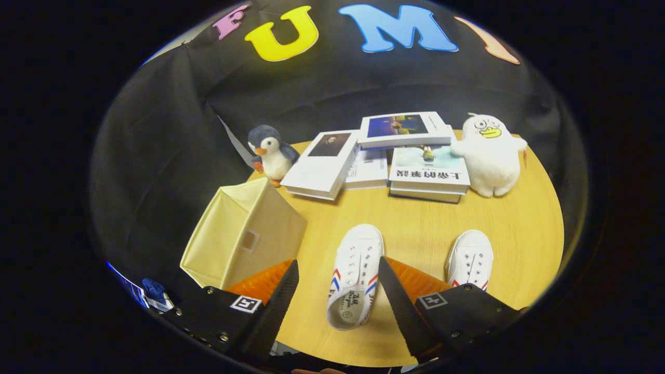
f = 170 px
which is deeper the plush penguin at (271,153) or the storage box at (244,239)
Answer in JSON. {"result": "plush penguin"}
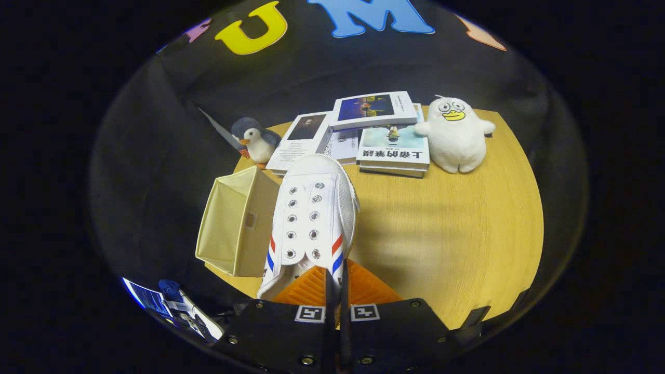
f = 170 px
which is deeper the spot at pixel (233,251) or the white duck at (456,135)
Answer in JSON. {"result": "spot at pixel (233,251)"}
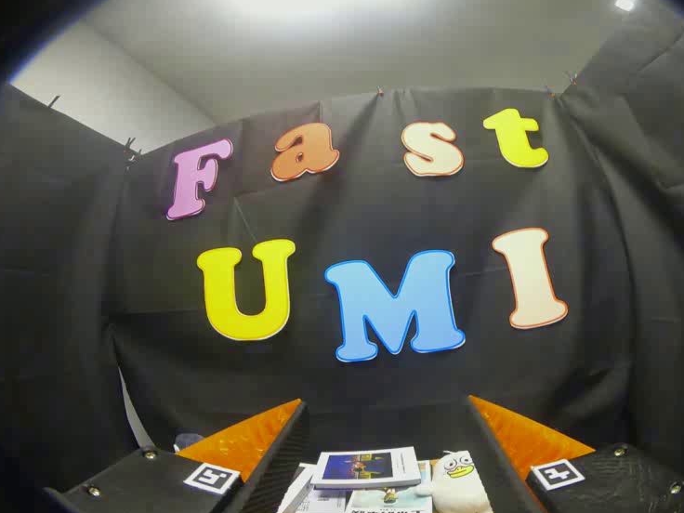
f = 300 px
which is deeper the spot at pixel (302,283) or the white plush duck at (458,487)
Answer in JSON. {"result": "spot at pixel (302,283)"}
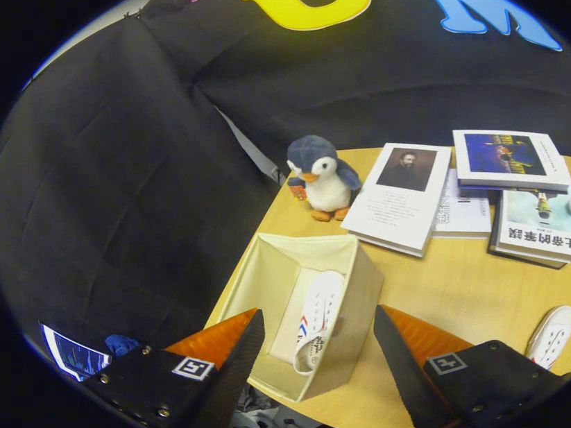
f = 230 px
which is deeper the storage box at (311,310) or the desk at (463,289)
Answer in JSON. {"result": "storage box"}
